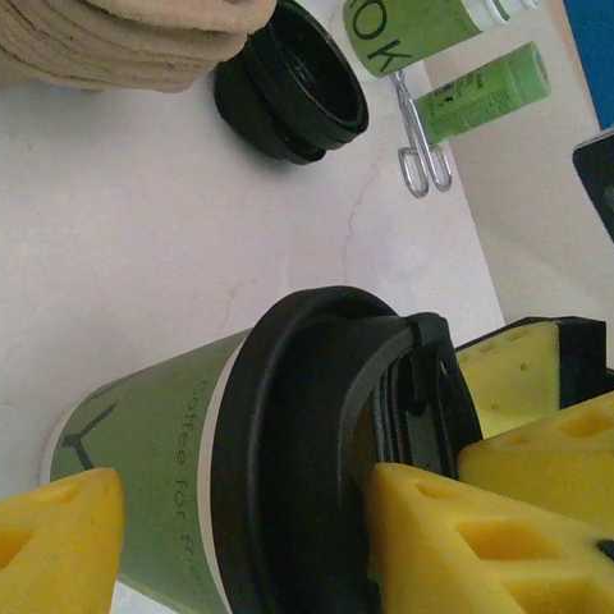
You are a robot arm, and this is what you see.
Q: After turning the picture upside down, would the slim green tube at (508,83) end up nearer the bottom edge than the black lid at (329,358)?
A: yes
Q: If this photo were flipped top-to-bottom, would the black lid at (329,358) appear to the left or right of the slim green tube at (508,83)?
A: left
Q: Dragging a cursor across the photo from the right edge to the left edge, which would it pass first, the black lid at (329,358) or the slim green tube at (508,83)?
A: the slim green tube
